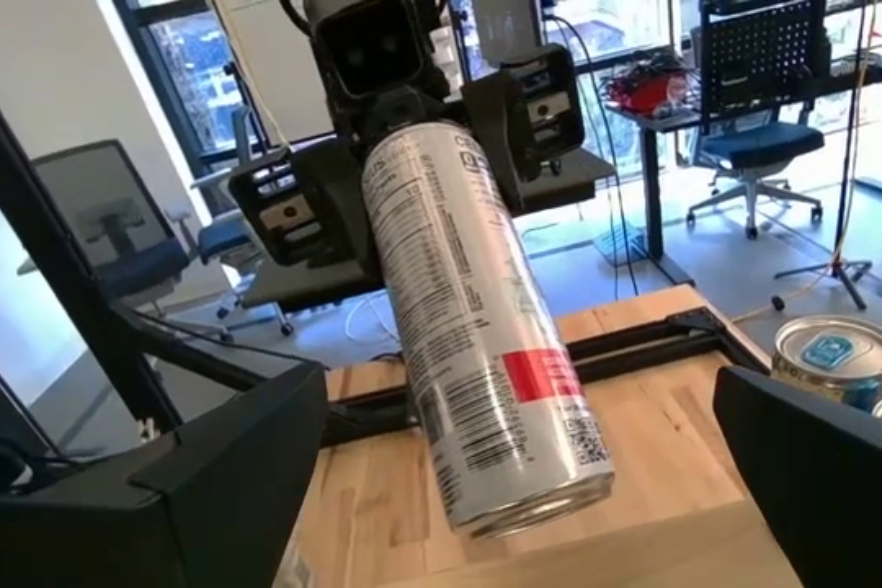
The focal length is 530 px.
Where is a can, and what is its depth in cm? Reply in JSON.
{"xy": [523, 463], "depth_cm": 15.7}
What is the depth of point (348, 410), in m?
0.71
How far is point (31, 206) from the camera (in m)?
0.52
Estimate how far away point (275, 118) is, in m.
2.93
